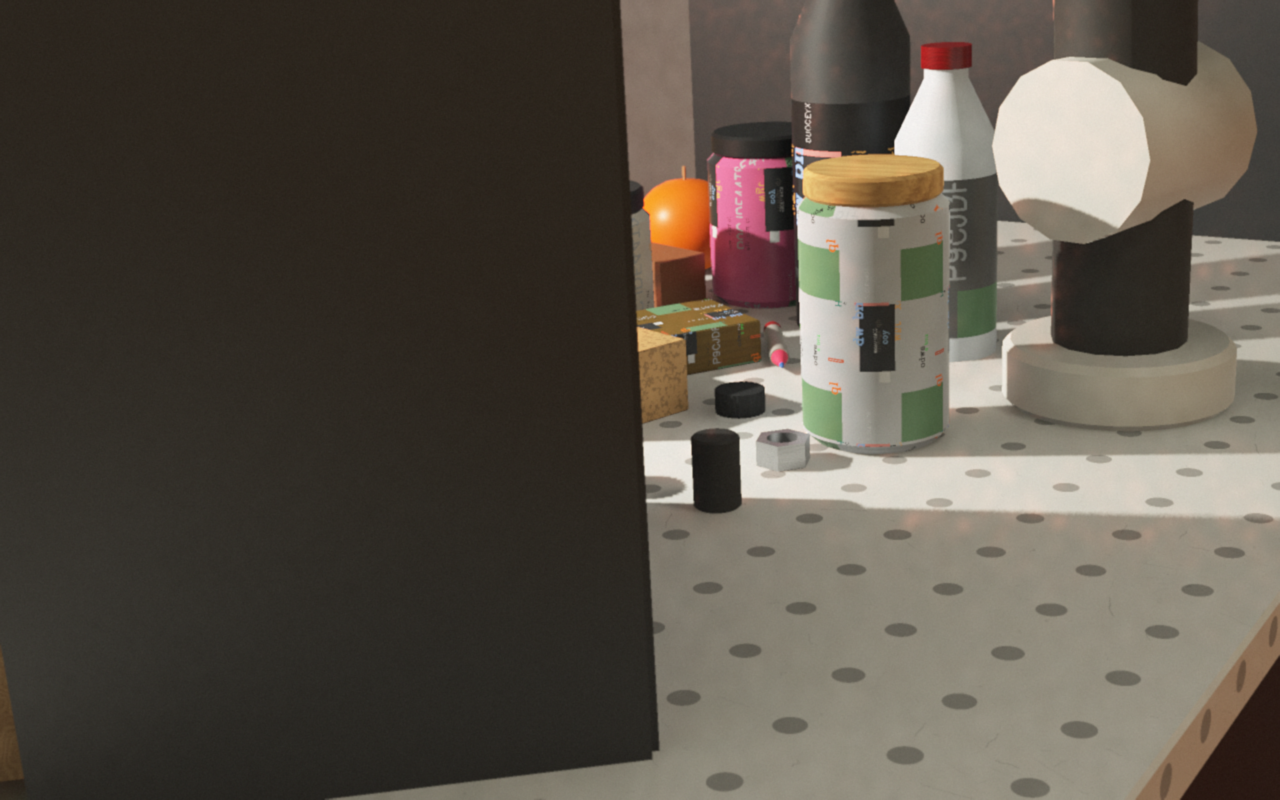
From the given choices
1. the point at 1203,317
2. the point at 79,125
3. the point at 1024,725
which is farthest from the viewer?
the point at 1203,317

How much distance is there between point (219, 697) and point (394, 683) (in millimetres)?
58

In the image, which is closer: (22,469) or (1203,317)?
(22,469)

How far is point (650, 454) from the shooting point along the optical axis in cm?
92.8

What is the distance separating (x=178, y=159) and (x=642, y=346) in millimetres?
468

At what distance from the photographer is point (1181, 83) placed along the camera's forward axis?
89.9 centimetres

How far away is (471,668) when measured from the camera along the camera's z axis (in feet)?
1.951

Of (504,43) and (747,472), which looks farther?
(747,472)

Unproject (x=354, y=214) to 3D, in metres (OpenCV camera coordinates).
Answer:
(-0.089, -0.058, 0.544)

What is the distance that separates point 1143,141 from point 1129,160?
13 millimetres

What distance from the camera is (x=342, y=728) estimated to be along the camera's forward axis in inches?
23.38

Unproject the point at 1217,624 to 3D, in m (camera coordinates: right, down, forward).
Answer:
(0.230, 0.090, 0.696)

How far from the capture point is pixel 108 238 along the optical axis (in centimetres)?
53.5

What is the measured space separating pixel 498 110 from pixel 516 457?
0.114 meters

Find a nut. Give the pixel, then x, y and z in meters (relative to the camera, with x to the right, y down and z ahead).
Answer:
[783,450], at (0.073, 0.026, 0.889)

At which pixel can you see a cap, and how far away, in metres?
[740, 399], 0.975 metres

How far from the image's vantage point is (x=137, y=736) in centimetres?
58.3

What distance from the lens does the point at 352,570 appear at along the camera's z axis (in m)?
0.578

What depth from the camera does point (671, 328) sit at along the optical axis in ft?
3.501
